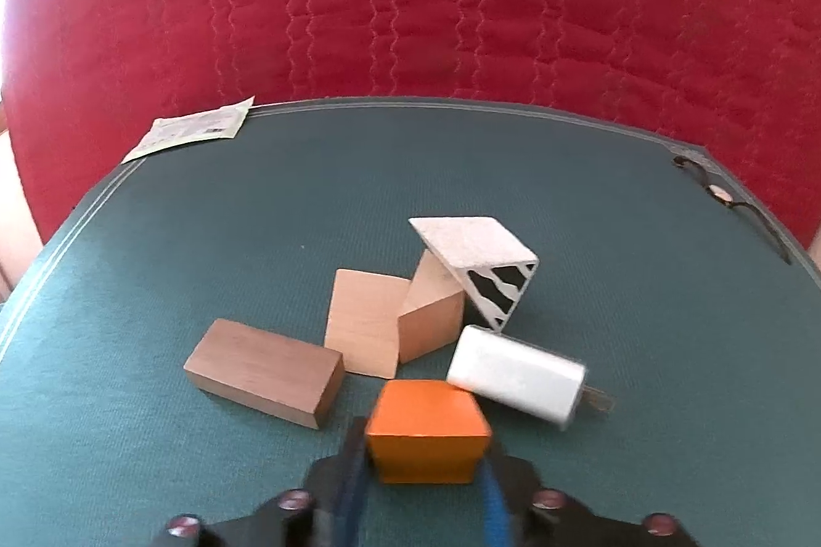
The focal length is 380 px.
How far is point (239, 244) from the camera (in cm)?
19.7
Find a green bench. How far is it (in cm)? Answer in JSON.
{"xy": [116, 451], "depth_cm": 11.3}
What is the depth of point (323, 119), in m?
0.33
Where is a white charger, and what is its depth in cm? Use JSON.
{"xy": [516, 377], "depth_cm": 11.8}
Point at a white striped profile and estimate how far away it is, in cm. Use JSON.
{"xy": [479, 266], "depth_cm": 12.2}
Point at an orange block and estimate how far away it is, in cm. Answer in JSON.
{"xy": [427, 429], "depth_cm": 10.0}
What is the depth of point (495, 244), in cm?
13.5
